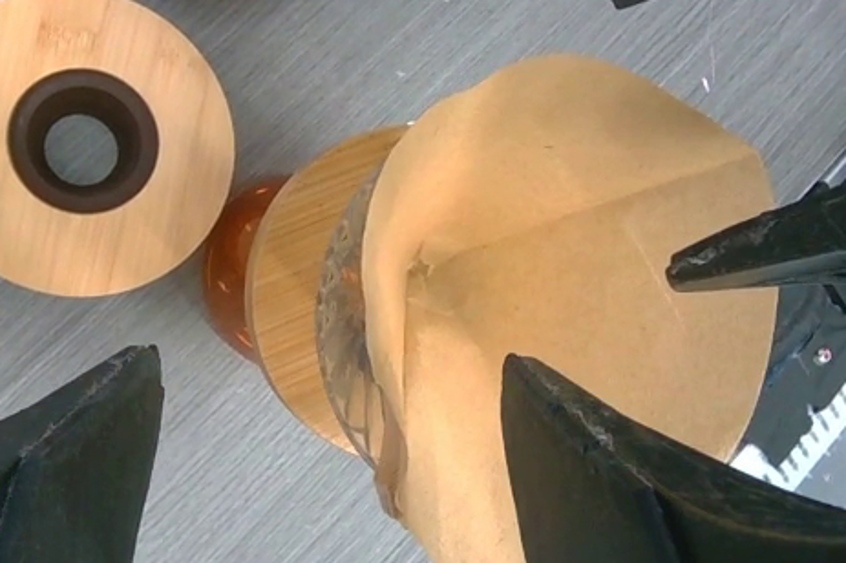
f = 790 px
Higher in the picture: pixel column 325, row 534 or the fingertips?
the fingertips
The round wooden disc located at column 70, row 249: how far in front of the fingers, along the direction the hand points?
~0.119 m
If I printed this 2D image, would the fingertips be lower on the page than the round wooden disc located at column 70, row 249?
yes
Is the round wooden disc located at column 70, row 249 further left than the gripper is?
yes
